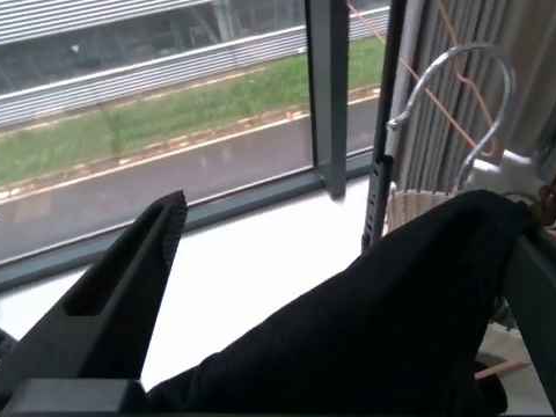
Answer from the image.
Need the closer of the point at x=499, y=167 and the point at x=521, y=65 to the camera.
[1] the point at x=499, y=167 [2] the point at x=521, y=65
-> 2
is the camera less than 2 meters away from the point at x=396, y=158
[1] Yes [2] No
-> 1
how far the point at x=396, y=158 from the point at x=127, y=101
[1] 0.55 meters [2] 1.77 meters [3] 0.99 meters
-> 3
When you look at this photo, can you tell me which of the two, the point at x=127, y=101 or the point at x=211, y=147, is positioned farther away from the camera that took it?
[1] the point at x=127, y=101 [2] the point at x=211, y=147
-> 2
What is the distance between the camera and the point at x=317, y=155?
[1] 0.60 meters [2] 1.64 meters [3] 1.17 meters [4] 0.84 meters
-> 2
How far away from the viewer does the point at x=195, y=275 sit?
[1] 1.45 meters [2] 0.97 meters
-> 1
